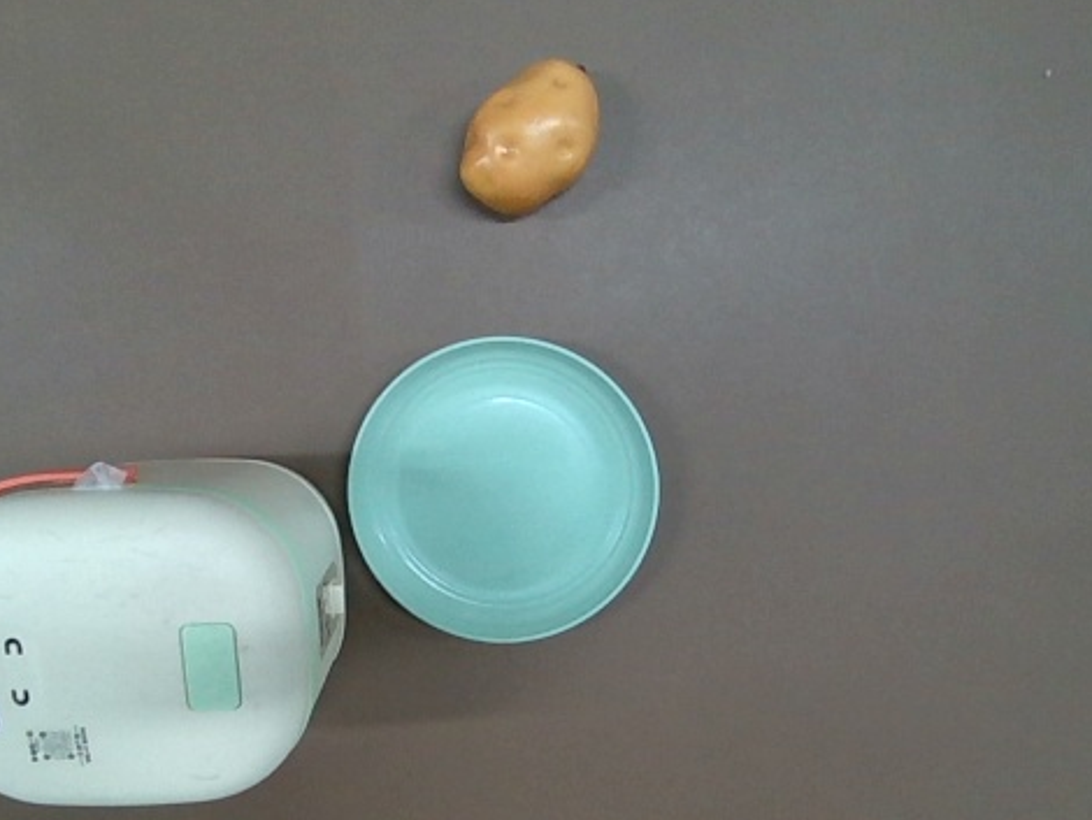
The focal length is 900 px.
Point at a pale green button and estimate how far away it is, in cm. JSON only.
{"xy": [210, 642], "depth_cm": 42.6}
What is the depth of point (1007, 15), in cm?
54.1
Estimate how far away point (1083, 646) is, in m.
0.63
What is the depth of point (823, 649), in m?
0.62
